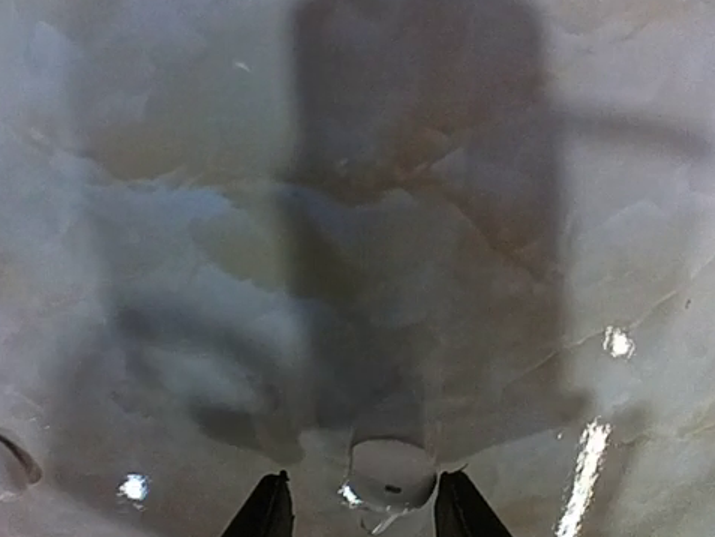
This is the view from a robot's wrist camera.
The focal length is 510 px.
Tell me the distance between the camera and the point at 255,35. I need it in cm. A rough figure will do.
Answer: That's 7 centimetres.
The point at 120,495 and the point at 288,168: which of them is farther from the lens?
Answer: The farther one is the point at 120,495.
So how far away from us is the point at 122,305 in this picture, in cm? A rough figure will do.
Answer: 9 centimetres from the camera.
Compare the depth of the point at 129,116 and the point at 330,374. Which is farther?
Answer: The point at 330,374.
How far back from the lens is the point at 636,533, in cm? A rough figure will do.
Answer: About 13 centimetres from the camera.
